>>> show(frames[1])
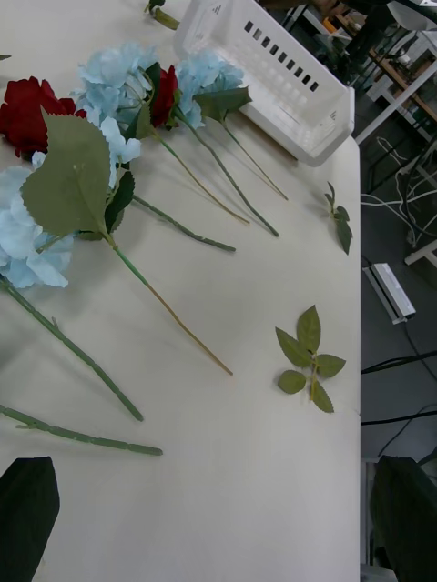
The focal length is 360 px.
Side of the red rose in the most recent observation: left.
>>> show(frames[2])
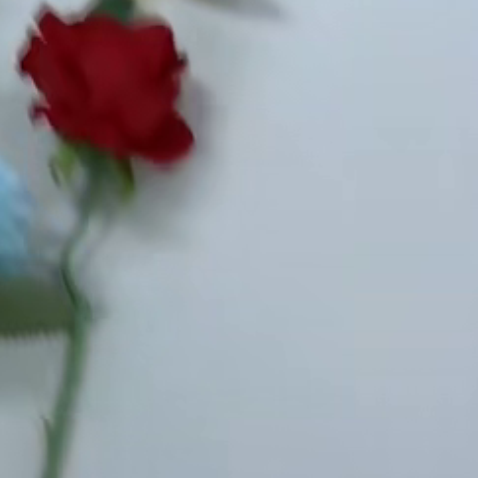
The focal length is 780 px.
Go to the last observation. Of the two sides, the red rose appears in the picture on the left.
